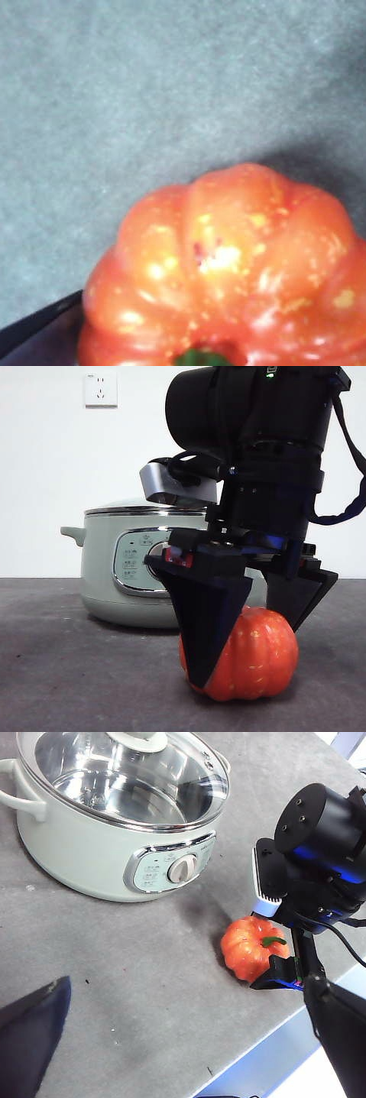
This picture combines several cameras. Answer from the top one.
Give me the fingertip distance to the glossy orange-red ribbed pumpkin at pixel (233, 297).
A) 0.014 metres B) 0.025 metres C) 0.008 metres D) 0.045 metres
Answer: D
